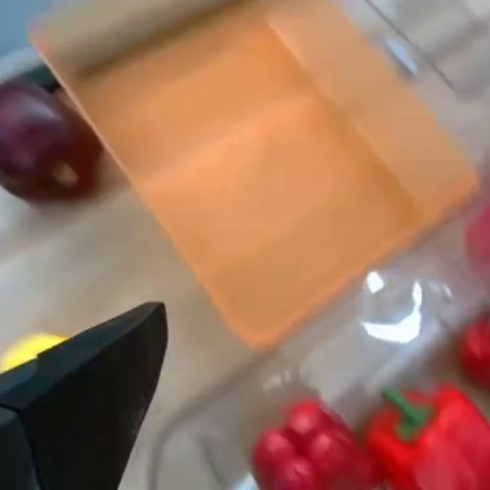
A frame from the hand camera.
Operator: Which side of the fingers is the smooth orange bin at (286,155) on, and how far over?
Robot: left by 1.7 centimetres
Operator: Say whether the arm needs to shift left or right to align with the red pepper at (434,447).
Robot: right
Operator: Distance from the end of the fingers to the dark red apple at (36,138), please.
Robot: 23.6 centimetres
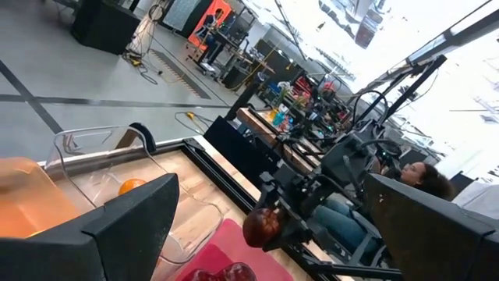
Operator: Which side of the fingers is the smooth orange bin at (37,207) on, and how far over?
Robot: left by 30.2 centimetres
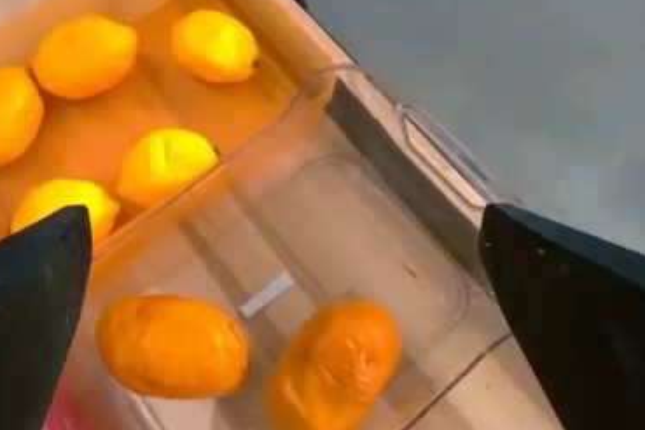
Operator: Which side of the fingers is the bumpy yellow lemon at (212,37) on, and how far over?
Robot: left by 3.6 centimetres
